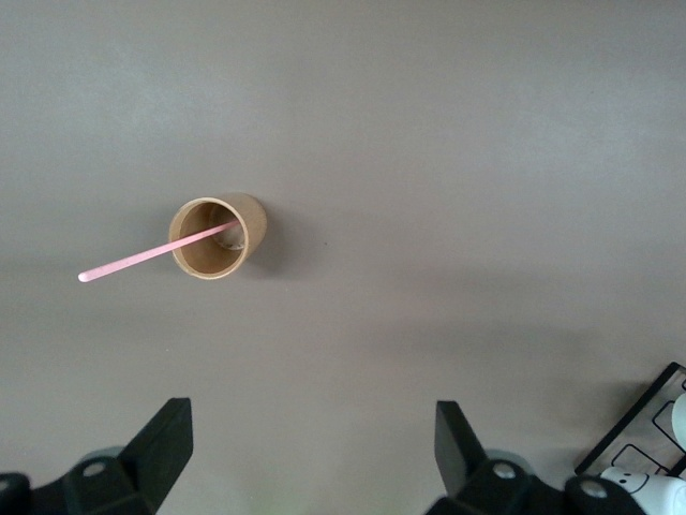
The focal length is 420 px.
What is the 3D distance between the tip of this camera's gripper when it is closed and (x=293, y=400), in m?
0.458

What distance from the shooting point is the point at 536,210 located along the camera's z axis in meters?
0.550

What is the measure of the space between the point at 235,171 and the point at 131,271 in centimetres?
19.4

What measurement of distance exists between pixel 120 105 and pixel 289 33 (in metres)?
0.223

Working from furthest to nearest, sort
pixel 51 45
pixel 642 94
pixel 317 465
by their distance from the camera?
1. pixel 317 465
2. pixel 642 94
3. pixel 51 45

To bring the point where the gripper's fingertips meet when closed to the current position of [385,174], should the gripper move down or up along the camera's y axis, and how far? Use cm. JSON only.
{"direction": "up", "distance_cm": 16.8}

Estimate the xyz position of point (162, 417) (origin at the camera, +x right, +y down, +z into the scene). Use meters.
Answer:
(-0.059, 0.051, 0.132)

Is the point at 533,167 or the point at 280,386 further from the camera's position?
the point at 280,386

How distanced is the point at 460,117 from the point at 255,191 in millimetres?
275

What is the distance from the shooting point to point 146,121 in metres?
0.505

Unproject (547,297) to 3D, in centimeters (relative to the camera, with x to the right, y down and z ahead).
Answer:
(28.2, 5.4, 57.7)

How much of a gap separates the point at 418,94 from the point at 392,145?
68 mm

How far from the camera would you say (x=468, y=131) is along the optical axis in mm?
524

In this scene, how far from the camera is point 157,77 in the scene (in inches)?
19.51

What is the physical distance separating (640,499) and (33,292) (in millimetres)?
823

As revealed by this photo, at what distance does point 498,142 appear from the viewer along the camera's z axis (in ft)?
1.734

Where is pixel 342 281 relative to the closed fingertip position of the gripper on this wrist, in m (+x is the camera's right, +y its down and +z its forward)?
(0.007, -0.030, 0.396)

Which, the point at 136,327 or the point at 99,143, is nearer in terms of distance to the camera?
the point at 99,143

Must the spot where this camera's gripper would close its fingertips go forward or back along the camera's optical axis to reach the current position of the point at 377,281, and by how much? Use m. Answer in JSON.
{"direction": "forward", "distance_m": 0.398}

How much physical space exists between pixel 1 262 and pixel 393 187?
519 millimetres

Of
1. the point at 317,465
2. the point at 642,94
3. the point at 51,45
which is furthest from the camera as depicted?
the point at 317,465

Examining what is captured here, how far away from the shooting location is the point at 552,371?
602 mm

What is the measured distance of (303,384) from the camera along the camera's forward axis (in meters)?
0.590

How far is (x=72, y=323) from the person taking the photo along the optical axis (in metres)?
0.556

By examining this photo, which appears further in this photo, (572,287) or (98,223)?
(572,287)

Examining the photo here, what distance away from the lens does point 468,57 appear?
0.505m

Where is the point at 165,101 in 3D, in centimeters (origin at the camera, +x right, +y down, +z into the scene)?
(-21.9, -19.2, 50.2)
